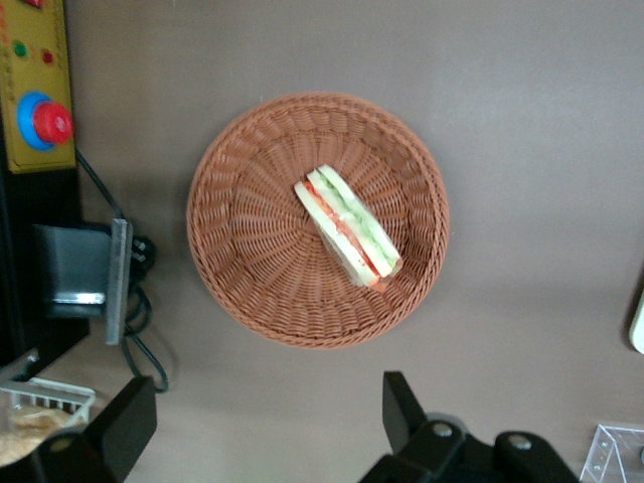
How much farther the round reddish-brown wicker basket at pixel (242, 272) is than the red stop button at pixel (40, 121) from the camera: 108 millimeters.
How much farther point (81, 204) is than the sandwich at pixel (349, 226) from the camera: 98 millimeters.
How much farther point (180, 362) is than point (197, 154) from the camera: 79 millimeters.
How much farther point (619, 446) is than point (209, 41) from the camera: 123 millimeters.
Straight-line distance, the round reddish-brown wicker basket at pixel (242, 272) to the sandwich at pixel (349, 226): 172 millimeters.
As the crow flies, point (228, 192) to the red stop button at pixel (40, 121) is 196 millimeters.
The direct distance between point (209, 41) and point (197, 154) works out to 127 millimeters.
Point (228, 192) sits 468 millimeters from the camera.
